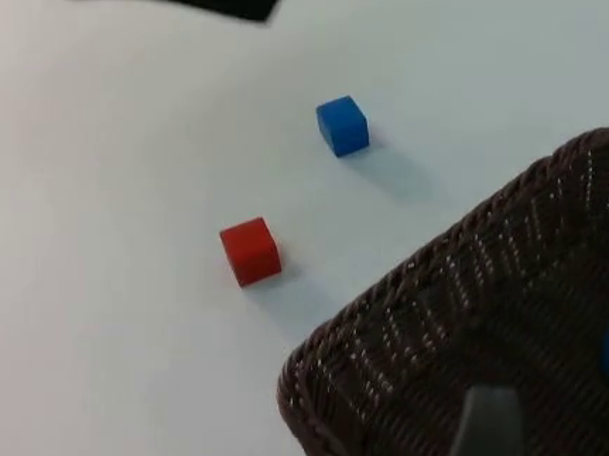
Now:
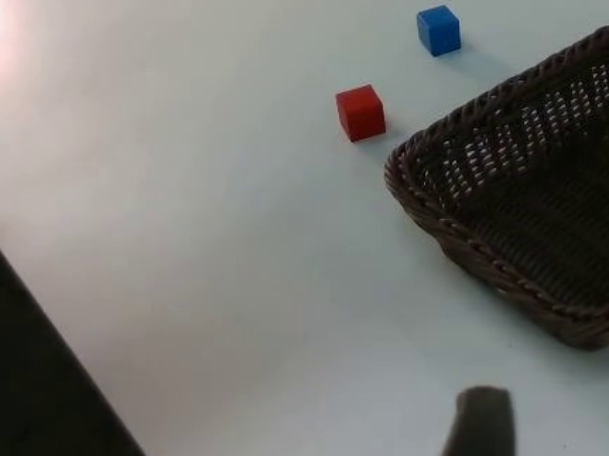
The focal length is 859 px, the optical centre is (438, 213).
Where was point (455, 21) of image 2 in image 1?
[362, 120]
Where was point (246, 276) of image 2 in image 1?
out of view
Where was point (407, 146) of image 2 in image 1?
[306, 351]
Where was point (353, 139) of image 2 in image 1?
[243, 283]
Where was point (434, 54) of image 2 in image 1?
[338, 154]
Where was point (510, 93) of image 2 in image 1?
[430, 264]
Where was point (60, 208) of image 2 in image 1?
out of view
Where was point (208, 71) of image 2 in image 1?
[64, 178]
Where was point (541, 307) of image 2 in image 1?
out of view
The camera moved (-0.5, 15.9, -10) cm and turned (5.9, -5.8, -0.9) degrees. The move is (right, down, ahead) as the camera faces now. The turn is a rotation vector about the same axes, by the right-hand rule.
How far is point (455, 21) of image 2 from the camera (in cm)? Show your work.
In image 1: (362, 120)
Lens distortion: small
Without the rotation = (362, 120) rotated by (-5.9, 5.8, 0.9) degrees = (450, 209)
Disparity in y = 209 - 21 = 188 px
Pixels from centre = 209 - 213 = -4 px
Depth = (focal length * move down - pixels from centre * move ahead) / disparity = (859 * 15.9 - (-4) * (-10)) / 188 = (13658.1 - 40) / 188 = 13618.1 / 188 = 72.4 cm
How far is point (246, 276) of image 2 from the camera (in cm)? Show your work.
In image 1: out of view, so can't triangulate
Depth by eye: about 56.3 cm
